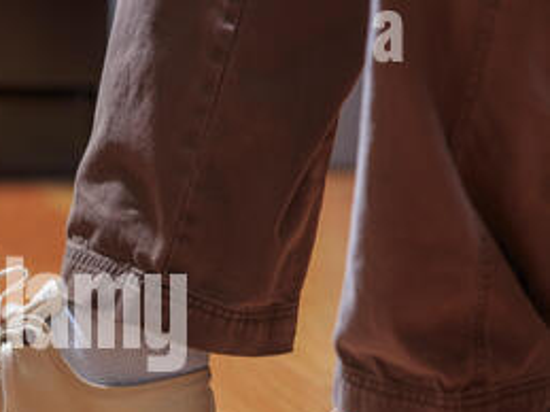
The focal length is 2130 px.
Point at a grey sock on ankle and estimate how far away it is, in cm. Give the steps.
Position in the image: (119, 359)
Edge pixels: (62, 349), (204, 368)
Span in the image = √((204 − 62)² + (368 − 349)²) = 143 px
Real span ≈ 9.1 cm
Distance = focal length × real span ÷ span in the image = 2130 × 9.1 ÷ 143 = 135.5 cm
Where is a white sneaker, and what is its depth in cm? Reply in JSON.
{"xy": [18, 410], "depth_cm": 135.4}
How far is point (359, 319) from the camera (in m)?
1.180
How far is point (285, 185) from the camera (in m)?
1.284
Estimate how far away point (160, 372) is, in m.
1.339
